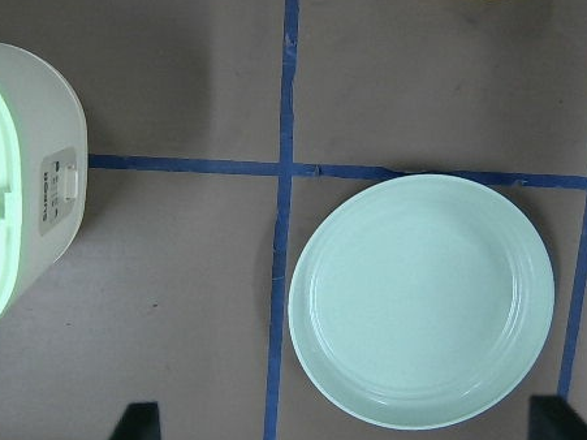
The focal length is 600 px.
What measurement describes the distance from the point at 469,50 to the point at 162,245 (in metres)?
0.269

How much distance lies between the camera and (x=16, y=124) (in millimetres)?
280

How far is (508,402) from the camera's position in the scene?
0.501m

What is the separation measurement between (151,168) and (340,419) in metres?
0.252

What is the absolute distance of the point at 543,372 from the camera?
49.7cm

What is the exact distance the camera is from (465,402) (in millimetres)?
486

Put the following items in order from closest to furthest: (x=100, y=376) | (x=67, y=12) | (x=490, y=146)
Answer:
(x=67, y=12)
(x=490, y=146)
(x=100, y=376)

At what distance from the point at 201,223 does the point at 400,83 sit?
180mm

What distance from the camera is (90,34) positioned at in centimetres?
41.6

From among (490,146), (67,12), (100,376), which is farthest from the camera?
(100,376)

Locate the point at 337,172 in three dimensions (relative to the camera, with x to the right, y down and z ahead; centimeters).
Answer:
(3.3, -3.6, 44.9)

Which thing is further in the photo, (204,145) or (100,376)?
(100,376)

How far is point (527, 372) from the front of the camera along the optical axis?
1.629 ft

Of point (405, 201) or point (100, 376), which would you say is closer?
point (405, 201)

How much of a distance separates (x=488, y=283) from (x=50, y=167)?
1.073ft

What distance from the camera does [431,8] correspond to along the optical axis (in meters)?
0.422

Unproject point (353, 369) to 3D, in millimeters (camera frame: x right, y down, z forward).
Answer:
(47, 117, 479)

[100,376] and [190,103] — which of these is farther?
[100,376]

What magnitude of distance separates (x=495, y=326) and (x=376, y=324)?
9.5 centimetres

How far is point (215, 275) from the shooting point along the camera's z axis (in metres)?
0.464

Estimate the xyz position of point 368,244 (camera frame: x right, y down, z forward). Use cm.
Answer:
(5.7, 1.8, 45.4)

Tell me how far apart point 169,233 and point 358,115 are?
16.6cm

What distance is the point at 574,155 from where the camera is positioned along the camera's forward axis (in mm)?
453
